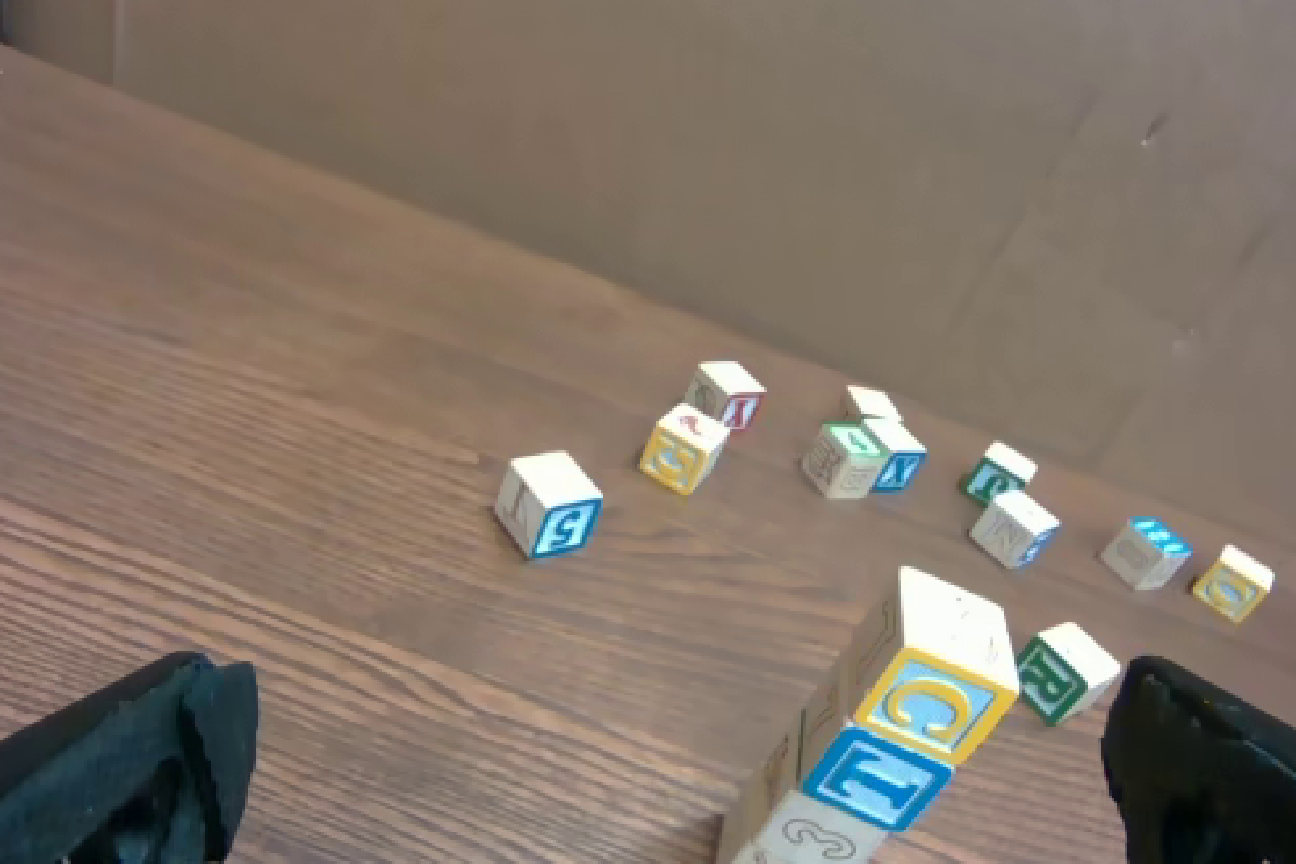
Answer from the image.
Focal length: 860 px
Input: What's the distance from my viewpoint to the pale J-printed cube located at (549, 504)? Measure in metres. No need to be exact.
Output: Maybe 0.34 metres.
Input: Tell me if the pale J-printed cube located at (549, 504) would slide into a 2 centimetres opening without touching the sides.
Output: no
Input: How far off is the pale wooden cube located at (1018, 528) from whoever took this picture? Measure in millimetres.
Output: 471 millimetres, roughly.
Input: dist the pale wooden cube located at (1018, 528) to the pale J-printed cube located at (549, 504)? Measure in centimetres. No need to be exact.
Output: Roughly 28 centimetres.
